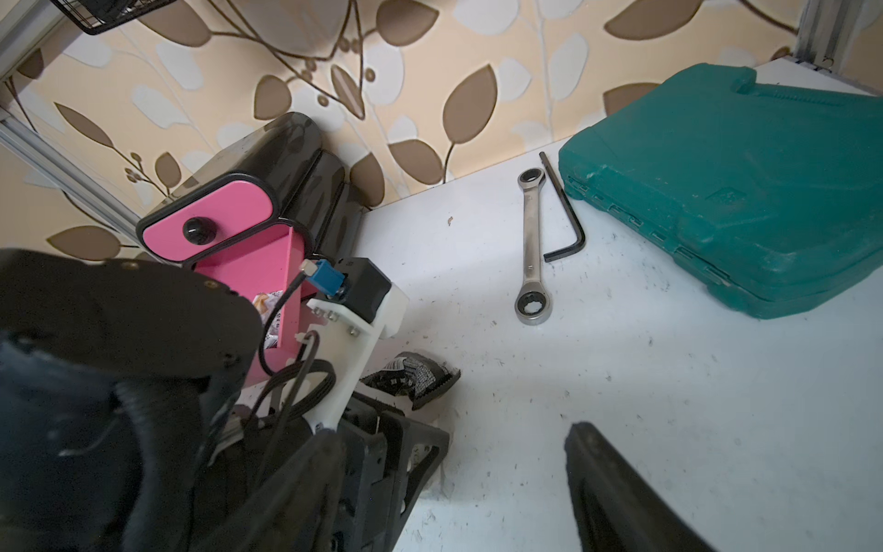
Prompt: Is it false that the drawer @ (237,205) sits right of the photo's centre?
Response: yes

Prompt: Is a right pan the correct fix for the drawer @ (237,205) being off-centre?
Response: no

